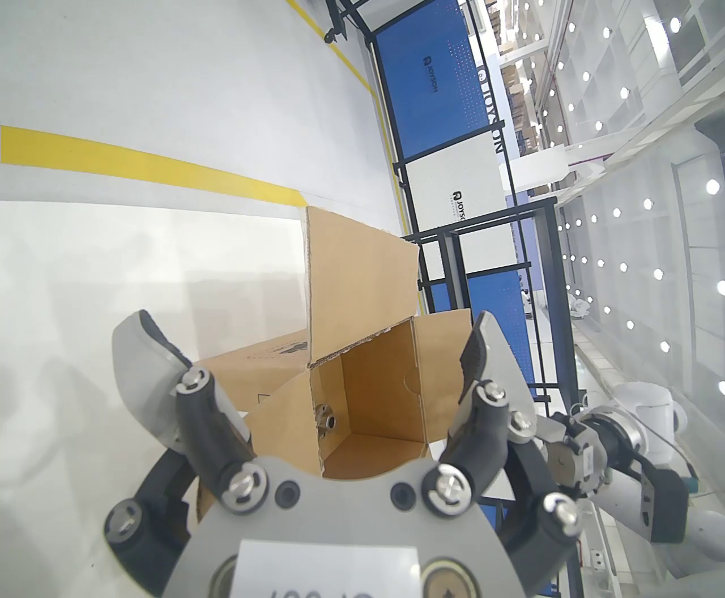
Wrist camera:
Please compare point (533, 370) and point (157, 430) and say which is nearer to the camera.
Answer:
Point (157, 430).
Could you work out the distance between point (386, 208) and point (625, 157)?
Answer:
3.47 meters.
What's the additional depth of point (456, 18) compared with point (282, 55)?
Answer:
0.96 meters.
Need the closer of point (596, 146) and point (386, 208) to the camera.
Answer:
Point (386, 208).
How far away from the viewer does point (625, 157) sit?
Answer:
3.23 meters.
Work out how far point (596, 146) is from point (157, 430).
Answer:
5.14 meters.
